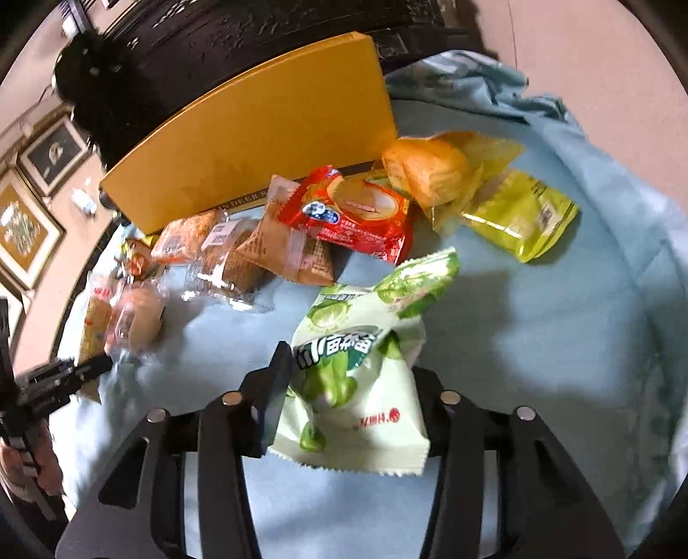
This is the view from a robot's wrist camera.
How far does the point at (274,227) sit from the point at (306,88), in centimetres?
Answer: 10.3 cm
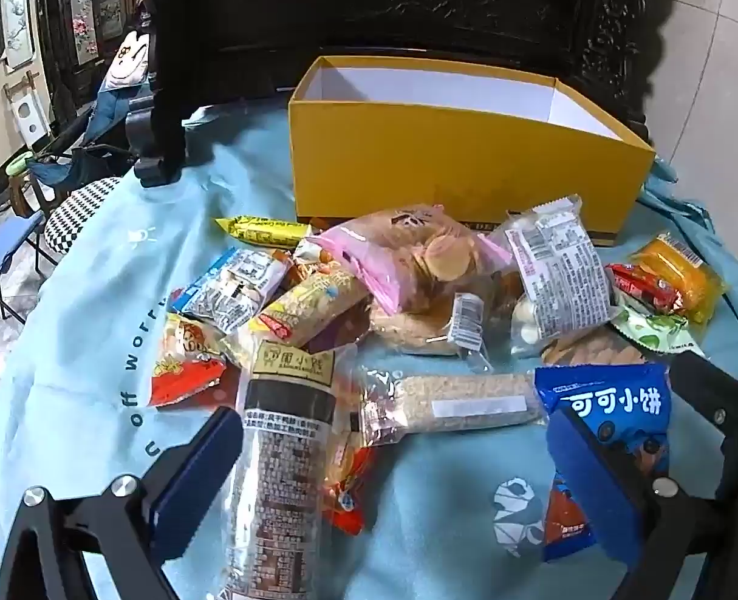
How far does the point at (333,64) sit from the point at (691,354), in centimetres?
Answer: 47.1 cm
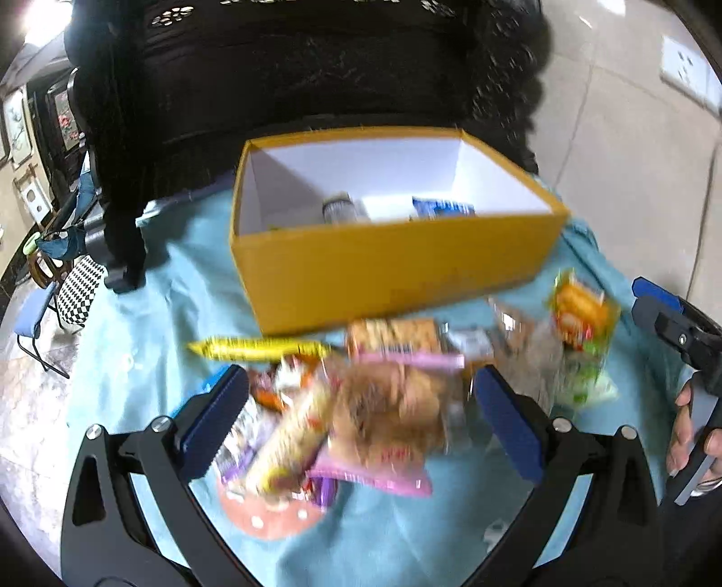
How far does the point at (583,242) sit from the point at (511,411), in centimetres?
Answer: 44.1 cm
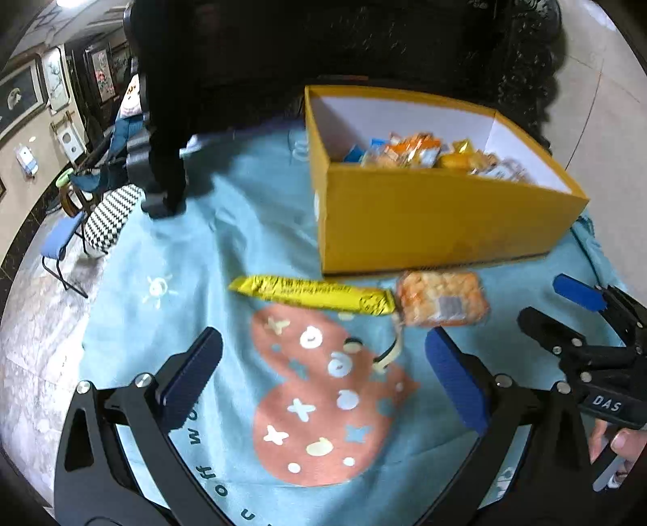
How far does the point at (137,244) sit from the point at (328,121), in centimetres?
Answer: 31.2 cm
